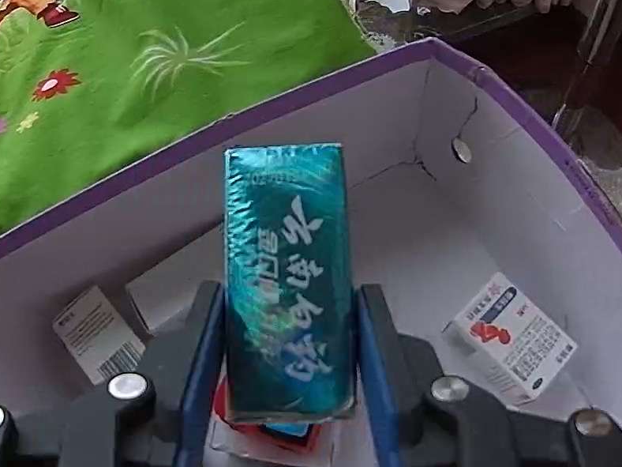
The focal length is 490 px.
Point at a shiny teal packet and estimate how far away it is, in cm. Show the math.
Pixel: (291, 327)
Endpoints: (227, 285), (350, 281)
Span in pixels = √((350 - 227)² + (285 - 281)²) = 123 px
Real span ≈ 2.9 cm
Depth = focal length × real span / span in pixels = 490 × 2.9 / 123 = 11.6 cm
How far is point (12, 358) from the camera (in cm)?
23.2
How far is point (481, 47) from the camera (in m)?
1.051
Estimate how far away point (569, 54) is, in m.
1.021
